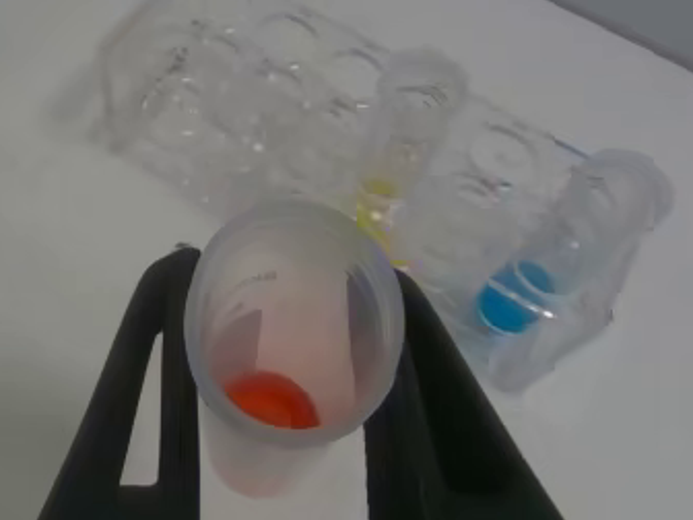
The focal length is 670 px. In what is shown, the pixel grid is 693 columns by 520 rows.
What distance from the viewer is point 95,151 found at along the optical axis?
1.151 ft

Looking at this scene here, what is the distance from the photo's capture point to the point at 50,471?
0.271 meters

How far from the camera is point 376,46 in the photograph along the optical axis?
424 mm

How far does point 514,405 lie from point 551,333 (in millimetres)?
42

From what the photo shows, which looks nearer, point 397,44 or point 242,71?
point 242,71

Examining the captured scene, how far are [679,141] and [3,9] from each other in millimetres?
409

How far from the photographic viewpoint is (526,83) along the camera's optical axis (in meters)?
0.432

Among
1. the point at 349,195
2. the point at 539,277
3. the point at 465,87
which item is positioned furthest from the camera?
the point at 465,87

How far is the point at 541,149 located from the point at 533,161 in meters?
0.011

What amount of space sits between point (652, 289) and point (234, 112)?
0.237 meters

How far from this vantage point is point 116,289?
31.6cm

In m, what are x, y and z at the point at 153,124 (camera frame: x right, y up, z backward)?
(-0.106, 0.075, -0.363)

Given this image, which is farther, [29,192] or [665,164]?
[665,164]

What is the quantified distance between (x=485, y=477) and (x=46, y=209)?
30.4 cm

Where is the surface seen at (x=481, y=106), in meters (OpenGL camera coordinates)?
(0.075, 0.088, -0.416)

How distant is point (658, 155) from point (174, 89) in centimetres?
27.9

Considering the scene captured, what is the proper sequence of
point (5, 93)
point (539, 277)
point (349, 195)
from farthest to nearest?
point (5, 93), point (349, 195), point (539, 277)

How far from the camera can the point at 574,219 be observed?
0.870 feet

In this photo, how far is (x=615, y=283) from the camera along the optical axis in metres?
0.362

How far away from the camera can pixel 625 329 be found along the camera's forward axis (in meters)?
0.363

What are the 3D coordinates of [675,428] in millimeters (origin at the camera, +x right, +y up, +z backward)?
(152, -80, -342)

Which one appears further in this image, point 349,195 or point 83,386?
point 349,195

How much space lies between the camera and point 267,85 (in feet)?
1.260
